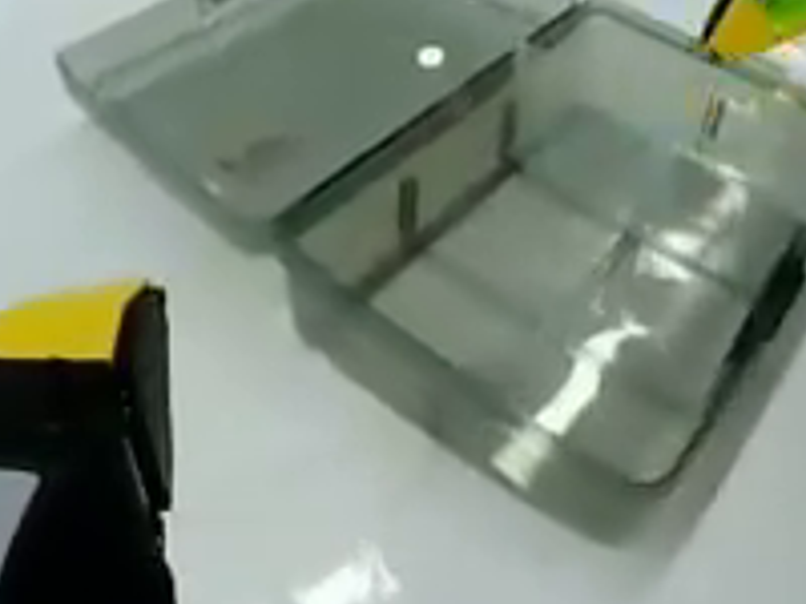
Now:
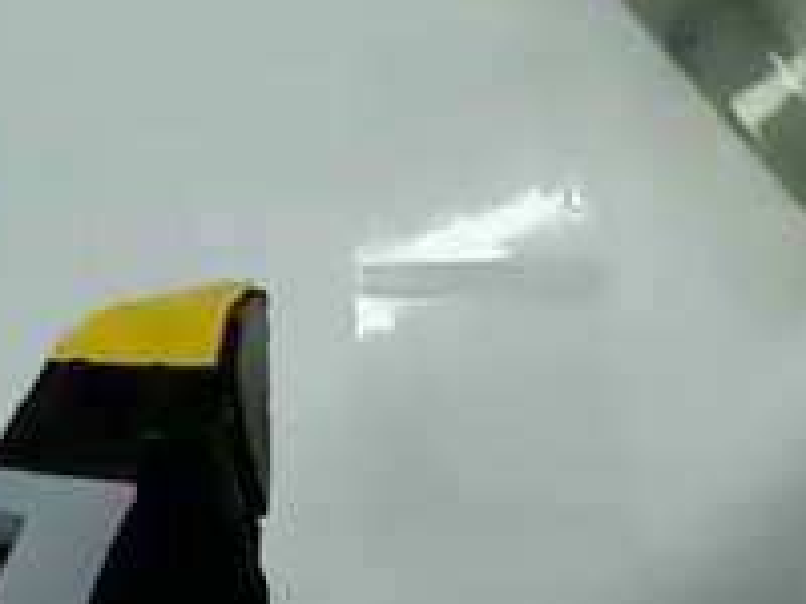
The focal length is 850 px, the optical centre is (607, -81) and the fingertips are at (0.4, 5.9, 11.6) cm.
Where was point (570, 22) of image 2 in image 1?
[332, 417]
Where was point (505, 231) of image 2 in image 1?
out of view
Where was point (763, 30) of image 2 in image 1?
[491, 408]
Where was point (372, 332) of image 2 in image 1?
out of view
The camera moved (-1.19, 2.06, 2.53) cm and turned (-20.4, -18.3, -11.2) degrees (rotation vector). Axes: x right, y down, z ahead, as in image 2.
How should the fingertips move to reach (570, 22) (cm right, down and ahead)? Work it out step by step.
In image 1: (332, 417)
Lens distortion: too large to triangulate
Estimated depth: about 20.8 cm
Right of the camera = (x - centre x) * depth / focal length = (570 - 607) * 20.8 / 850 = -0.9 cm
Down from the camera = (y - centre y) * depth / focal length = (22 - (-81)) * 20.8 / 850 = 2.5 cm
Offset = (right, down, depth) - fingertips = (-0.9, 2.5, 20.8) - (0.4, 5.9, 11.6) = (-1.3, -3.4, 9.2) cm
If I closed now, would that point be between the fingertips? no
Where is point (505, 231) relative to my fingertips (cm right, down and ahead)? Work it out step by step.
In image 1: out of view, so can't triangulate
Estimated depth: about 17.2 cm
Right of the camera: about -2.2 cm
Down from the camera: about 6.7 cm
Offset = (right, down, depth) - fingertips = (-2.2, 6.7, 17.2) - (0.4, 5.9, 11.6) = (-2.6, 0.8, 5.6) cm
If I closed now, would that point be between the fingertips? no
